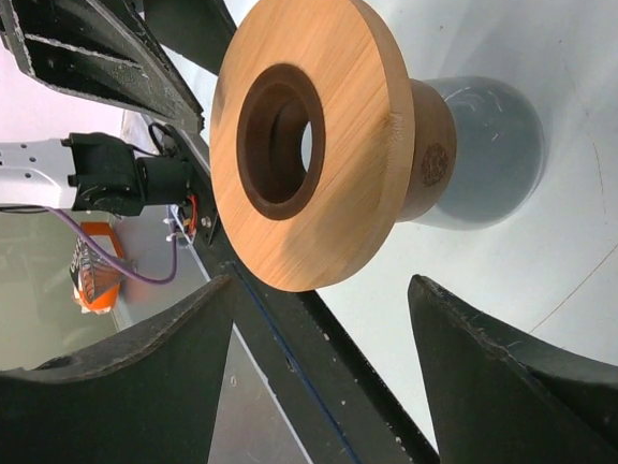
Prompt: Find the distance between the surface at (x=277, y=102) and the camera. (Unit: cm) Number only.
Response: 17.7

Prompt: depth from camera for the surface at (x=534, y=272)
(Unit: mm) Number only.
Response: 231

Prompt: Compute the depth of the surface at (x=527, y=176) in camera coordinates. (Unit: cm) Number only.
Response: 23.0

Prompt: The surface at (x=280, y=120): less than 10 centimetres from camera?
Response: no

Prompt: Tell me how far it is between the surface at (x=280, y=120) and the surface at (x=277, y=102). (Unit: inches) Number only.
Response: 0.3

